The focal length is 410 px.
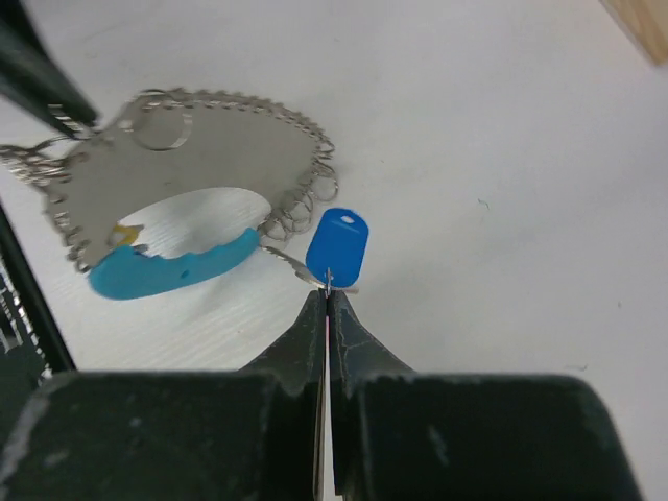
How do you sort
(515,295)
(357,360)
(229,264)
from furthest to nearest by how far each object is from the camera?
1. (515,295)
2. (229,264)
3. (357,360)

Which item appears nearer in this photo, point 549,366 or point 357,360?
point 357,360

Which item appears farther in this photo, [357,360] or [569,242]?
[569,242]

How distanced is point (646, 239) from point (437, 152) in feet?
0.569

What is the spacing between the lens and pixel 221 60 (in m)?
0.303

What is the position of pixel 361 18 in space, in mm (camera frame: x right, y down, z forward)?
(22, -182, 315)

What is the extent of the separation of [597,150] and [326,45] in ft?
0.741

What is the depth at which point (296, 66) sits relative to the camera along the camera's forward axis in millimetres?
307

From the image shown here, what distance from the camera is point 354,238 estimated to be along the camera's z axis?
166 millimetres

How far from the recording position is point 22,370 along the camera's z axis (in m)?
0.265

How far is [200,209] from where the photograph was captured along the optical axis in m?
0.288

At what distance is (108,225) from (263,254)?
4.90 inches

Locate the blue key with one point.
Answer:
(336,247)

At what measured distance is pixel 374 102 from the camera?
0.307m

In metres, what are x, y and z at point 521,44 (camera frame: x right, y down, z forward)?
(0.150, -0.166, 0.322)

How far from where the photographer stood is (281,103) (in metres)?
0.302

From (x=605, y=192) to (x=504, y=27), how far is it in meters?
0.153

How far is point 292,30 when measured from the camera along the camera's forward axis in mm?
310
